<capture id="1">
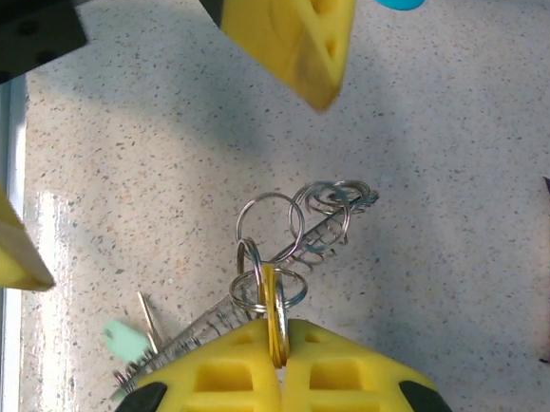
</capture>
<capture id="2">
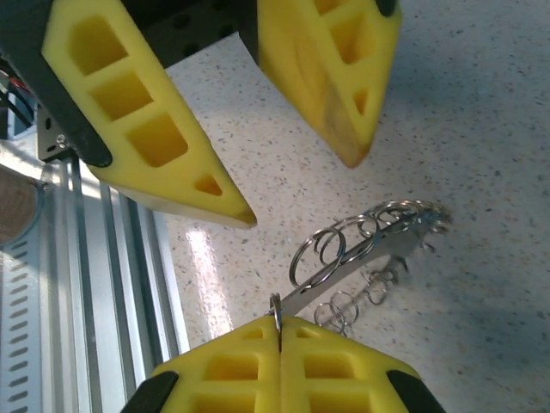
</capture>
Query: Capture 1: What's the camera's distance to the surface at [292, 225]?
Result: 28.4 cm
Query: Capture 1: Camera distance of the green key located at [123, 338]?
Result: 24.6 cm
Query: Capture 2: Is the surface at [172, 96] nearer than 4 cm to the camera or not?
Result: no
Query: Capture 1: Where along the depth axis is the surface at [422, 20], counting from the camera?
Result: 38.9 cm
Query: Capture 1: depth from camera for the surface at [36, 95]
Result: 29.3 cm
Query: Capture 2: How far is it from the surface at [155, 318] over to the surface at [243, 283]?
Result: 7.7 cm
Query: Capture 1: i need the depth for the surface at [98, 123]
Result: 29.4 cm
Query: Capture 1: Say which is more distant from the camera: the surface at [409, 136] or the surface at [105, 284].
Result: the surface at [409, 136]
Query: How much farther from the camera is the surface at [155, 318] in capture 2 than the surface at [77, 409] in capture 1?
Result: 3.5 cm
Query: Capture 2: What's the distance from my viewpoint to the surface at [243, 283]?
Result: 25.4 cm
